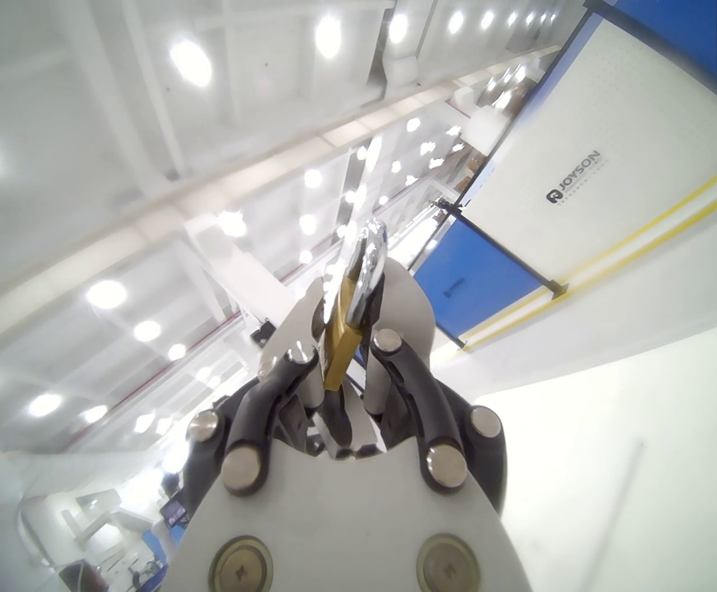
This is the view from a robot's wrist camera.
front-most of pixel 549,440, the shackle at 368,259: The shackle at 368,259.
pixel 620,50 or pixel 630,456 farther away: Pixel 620,50.
pixel 115,477 distance to camera: 5.867 meters.
estimated depth of pixel 231,417: 0.082 meters.
